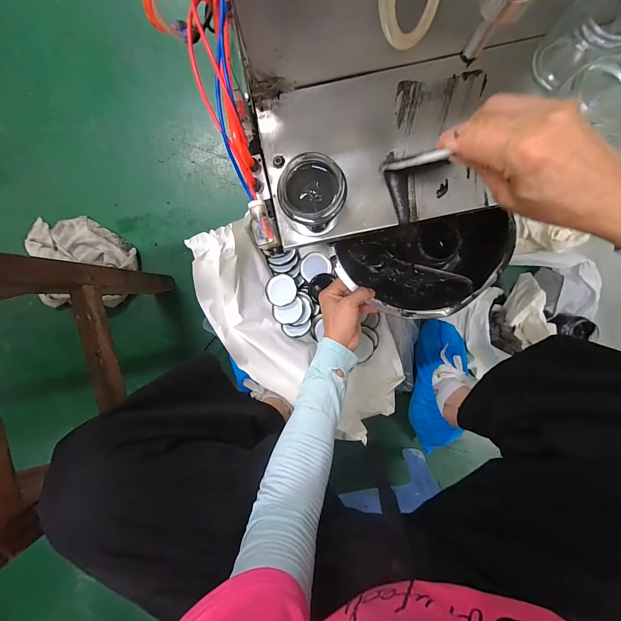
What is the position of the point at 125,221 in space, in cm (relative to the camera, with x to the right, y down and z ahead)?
(-40.8, -19.7, 66.9)

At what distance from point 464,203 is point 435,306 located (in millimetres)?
169

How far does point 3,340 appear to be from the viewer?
1.992 feet

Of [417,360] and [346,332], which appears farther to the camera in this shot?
[417,360]

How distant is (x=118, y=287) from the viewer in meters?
0.474

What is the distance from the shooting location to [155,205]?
67.0cm

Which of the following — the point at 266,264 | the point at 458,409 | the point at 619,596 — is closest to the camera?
the point at 619,596

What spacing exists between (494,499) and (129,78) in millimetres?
987

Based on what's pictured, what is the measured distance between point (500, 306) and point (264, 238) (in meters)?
0.534

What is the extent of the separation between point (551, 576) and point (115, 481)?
45.9cm

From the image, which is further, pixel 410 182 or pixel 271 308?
pixel 271 308

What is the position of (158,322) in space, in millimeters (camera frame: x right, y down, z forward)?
(-338, 26, 673)

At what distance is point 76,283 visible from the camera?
380 mm

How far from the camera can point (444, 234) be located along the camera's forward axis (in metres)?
0.462

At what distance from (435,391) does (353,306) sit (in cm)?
29.7

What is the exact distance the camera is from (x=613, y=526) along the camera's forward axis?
11.95 inches

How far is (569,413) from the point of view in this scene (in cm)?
36.2

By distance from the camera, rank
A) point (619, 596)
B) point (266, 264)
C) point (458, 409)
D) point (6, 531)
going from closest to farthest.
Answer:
point (6, 531) → point (619, 596) → point (458, 409) → point (266, 264)

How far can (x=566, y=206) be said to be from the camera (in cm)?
20.0

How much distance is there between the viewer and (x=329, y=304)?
401 millimetres

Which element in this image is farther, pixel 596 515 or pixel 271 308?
pixel 271 308

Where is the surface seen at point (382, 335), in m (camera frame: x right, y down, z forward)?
(0.150, 0.053, 0.628)

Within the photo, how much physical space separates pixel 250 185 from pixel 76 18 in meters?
0.716
